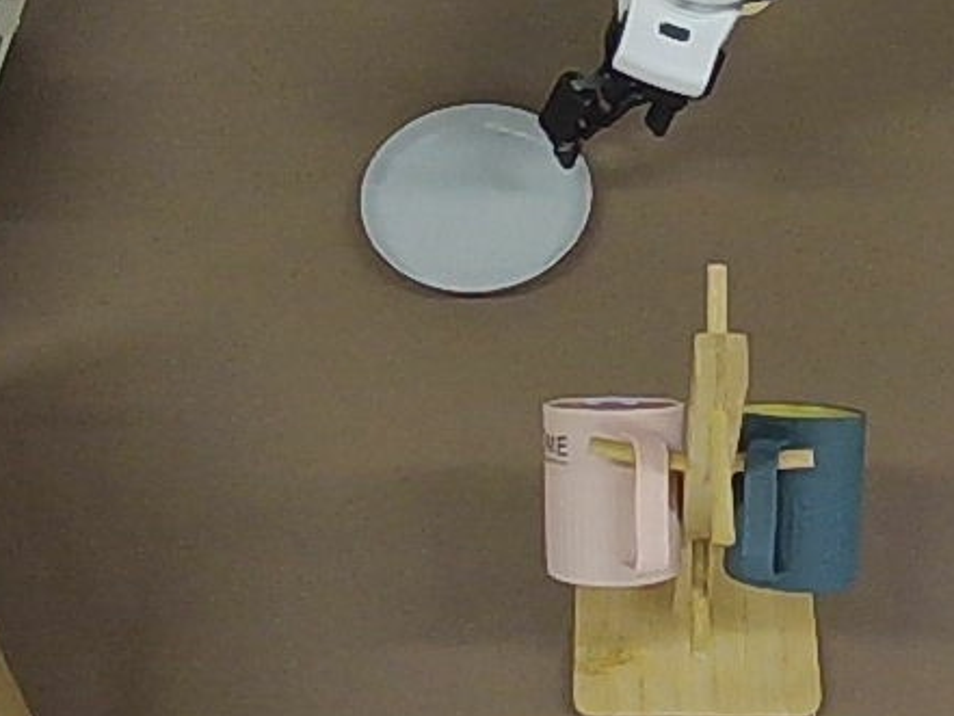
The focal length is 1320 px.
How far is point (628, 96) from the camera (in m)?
1.00
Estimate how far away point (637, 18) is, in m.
0.89
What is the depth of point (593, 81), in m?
0.98
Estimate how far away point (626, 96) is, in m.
1.00
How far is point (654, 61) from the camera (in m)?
0.89
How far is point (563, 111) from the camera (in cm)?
98.8
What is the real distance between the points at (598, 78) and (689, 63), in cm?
11.7
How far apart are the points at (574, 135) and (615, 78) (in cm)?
6.3
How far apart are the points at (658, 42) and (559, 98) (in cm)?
12.4
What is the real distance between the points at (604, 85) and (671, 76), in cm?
10.9
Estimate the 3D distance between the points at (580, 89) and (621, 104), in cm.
4.5
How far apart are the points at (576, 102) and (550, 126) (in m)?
0.04
